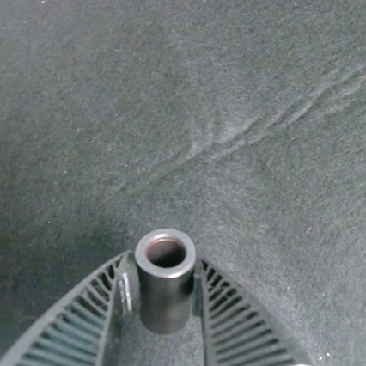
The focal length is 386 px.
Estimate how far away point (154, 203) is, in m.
0.197
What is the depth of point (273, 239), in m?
0.185
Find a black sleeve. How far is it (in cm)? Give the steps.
Position in the image: (164, 279)
Endpoints: (139, 281), (193, 281)
Size in pixels = 193 - 139 = 54 px
Actual size ≈ 1.7 cm
Depth = focal length · actual size / size in pixels = 386 · 1.7 / 54 = 12.2 cm
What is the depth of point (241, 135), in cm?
19.8
